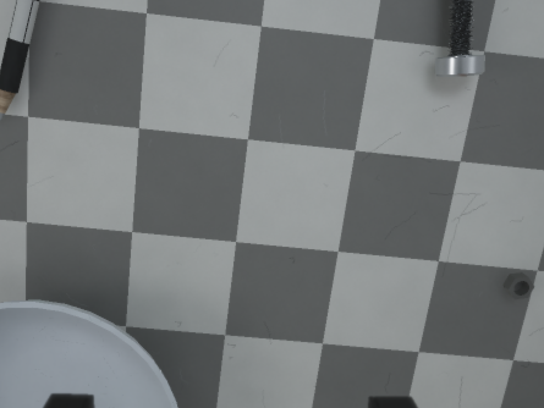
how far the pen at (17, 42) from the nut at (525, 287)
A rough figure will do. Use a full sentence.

The real-world distance between the pen at (17, 42) and the nut at (525, 287) is approximately 30 centimetres.

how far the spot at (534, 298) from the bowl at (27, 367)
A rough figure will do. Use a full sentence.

The real-world distance between the spot at (534, 298) and the bowl at (27, 367) is approximately 30 centimetres.

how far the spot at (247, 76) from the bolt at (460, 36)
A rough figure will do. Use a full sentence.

The real-world distance between the spot at (247, 76) and the bolt at (460, 36) is approximately 10 centimetres.

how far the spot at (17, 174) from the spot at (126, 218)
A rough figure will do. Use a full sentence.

The real-world distance between the spot at (17, 174) and the spot at (126, 218) is approximately 6 centimetres.

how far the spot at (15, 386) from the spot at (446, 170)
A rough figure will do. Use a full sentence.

The real-world distance between the spot at (15, 386) and the spot at (446, 170) is approximately 27 centimetres.

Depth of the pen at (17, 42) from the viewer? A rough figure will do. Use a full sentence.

Measured from the camera, the pen at (17, 42) is 26 centimetres away.

